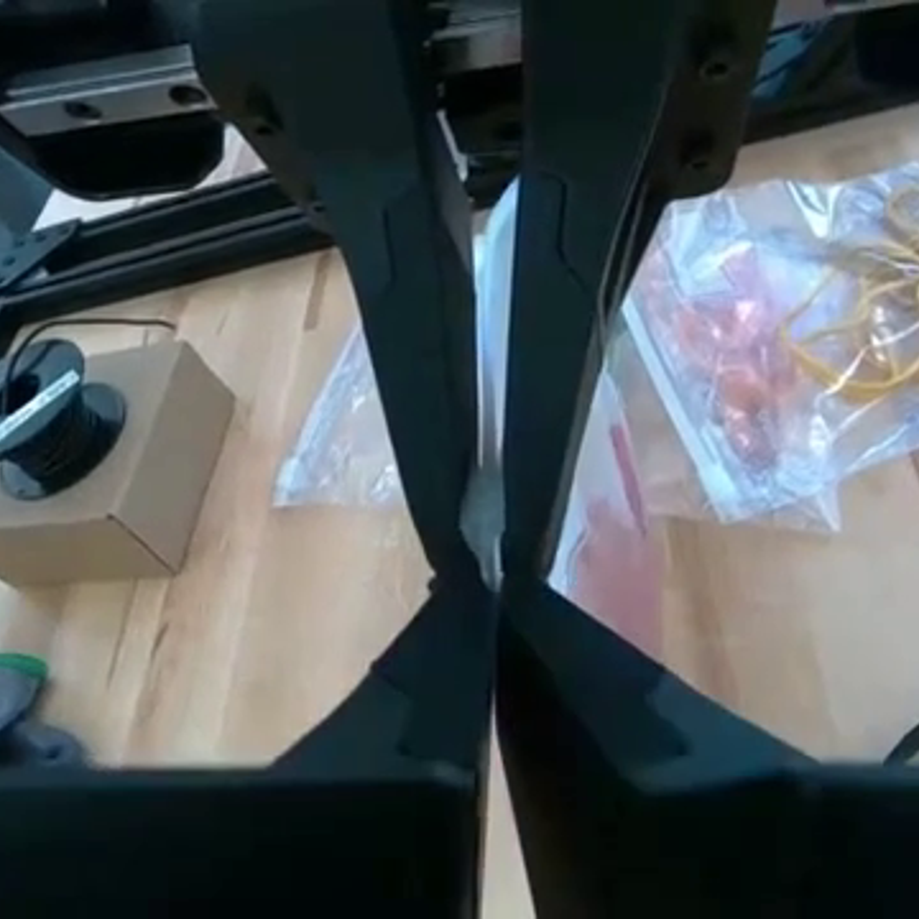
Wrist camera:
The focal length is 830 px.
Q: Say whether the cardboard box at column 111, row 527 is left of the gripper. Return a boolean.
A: True
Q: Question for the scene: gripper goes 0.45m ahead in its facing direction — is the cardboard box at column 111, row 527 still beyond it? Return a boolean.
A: False
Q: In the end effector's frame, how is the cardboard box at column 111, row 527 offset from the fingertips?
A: 0.143m to the left, 0.089m down and 0.226m forward
